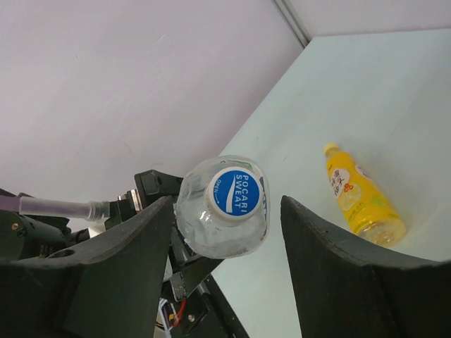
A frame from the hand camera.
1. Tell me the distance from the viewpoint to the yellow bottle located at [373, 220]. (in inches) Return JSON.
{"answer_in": 14.7}
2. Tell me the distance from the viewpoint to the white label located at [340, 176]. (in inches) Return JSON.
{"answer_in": 18.0}
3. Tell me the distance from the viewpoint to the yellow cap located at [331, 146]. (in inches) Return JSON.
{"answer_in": 21.3}
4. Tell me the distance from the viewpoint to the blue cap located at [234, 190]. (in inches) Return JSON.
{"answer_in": 5.9}
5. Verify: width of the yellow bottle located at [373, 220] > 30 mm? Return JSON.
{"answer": true}
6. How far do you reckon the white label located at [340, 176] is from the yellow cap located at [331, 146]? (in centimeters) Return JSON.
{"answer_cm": 10.1}
